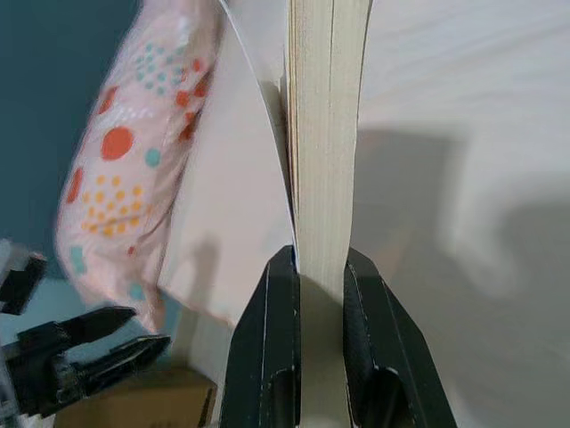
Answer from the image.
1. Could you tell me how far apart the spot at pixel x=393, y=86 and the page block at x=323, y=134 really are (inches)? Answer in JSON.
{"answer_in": 10.9}
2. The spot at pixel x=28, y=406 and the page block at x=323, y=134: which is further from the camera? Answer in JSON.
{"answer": "spot at pixel x=28, y=406"}
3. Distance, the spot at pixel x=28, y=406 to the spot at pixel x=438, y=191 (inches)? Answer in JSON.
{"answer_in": 13.2}
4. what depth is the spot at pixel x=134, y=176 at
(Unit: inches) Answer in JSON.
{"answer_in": 23.9}
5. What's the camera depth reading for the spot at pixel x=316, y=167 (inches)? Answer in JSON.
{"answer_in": 3.2}
